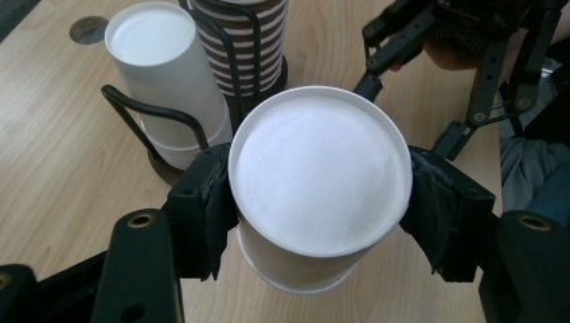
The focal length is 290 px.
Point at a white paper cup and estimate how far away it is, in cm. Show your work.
Pixel: (319, 166)
Opposite edges: (246, 118), (373, 245)
Size in pixels = sqrt((373 - 246)**2 + (245 - 118)**2) = 180 px
Actual size ~ 5.4 cm
Distance = focal length * actual size / size in pixels = 290 * 5.4 / 180 = 8.7 cm
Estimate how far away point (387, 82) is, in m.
0.360
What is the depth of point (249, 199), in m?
0.086
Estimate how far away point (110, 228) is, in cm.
26.9
